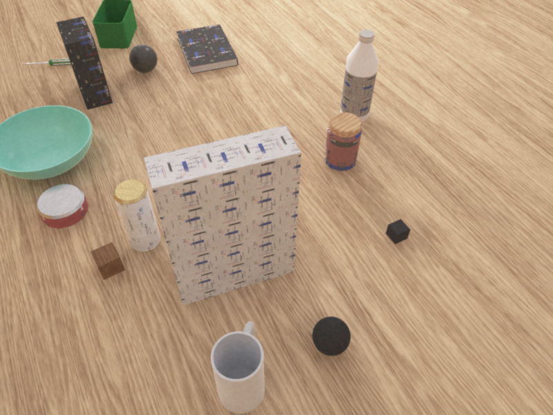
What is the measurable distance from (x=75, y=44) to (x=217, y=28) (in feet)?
1.416

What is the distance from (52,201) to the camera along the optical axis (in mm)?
893

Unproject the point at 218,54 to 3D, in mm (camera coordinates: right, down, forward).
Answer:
(-147, -383, 1240)

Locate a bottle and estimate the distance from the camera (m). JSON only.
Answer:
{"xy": [360, 77], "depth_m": 1.013}

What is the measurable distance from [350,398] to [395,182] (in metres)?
0.446

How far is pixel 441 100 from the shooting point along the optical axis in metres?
1.156

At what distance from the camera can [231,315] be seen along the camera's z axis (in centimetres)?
78.5

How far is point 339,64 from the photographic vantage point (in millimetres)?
1252

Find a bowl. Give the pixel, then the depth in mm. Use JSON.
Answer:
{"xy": [43, 142], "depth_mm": 1042}

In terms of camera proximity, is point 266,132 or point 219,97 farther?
point 219,97

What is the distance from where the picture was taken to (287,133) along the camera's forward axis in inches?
25.81

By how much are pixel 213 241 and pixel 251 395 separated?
0.701 feet

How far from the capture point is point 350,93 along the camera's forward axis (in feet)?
3.450

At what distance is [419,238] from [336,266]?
166 millimetres

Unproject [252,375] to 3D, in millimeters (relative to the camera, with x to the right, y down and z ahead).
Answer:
(-29, 206, 604)

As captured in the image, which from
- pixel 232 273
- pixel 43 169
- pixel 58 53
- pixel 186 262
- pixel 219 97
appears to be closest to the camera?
pixel 186 262

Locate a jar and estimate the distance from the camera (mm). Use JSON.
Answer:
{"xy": [343, 141], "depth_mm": 934}

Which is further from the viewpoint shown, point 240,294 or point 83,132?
point 83,132

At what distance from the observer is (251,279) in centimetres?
80.8

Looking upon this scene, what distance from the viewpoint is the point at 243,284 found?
812 mm

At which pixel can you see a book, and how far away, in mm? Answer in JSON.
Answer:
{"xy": [207, 49], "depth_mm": 1257}
